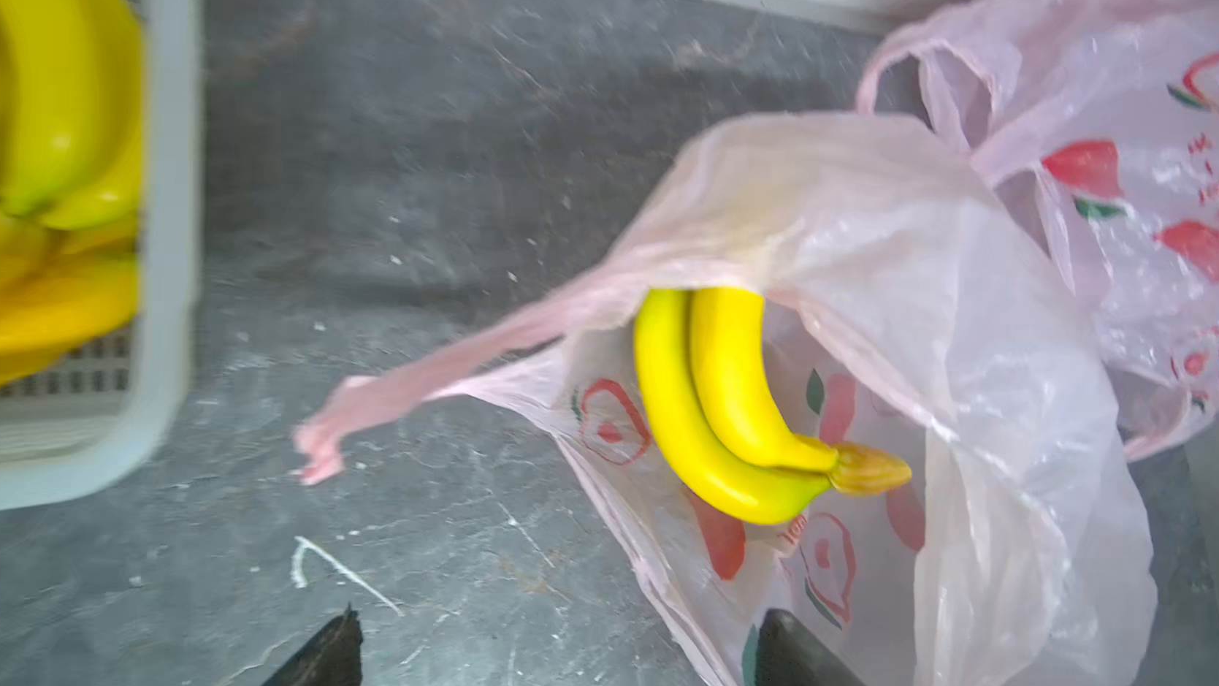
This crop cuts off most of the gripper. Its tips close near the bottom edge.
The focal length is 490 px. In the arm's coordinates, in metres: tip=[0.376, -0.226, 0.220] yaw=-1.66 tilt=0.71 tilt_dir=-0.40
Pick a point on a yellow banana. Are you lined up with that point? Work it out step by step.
Yellow banana: at (720, 407)
Going straight down, the gripper lands at: (472, 532)
Gap right in the image: about 0.116 m
Gap up in the image: about 0.063 m
Image right, in the arm's axes = (cos(yaw), sin(yaw)) = (cos(-1.66), sin(-1.66)) = (-0.089, -0.996)
Image up, in the arm's axes = (-sin(yaw), cos(yaw)) = (0.996, -0.089)
Move = gap right * image right + gap up * image up = 0.116 * (-0.089, -0.996) + 0.063 * (0.996, -0.089) = (0.052, -0.121) m
New position = tip + move = (0.376, -0.226) + (0.052, -0.121) = (0.428, -0.347) m
Distance to move = sqrt(0.052^2 + (-0.121)^2) = 0.132 m
Lined up (within 0.02 m)? 0.132 >= 0.02, so no
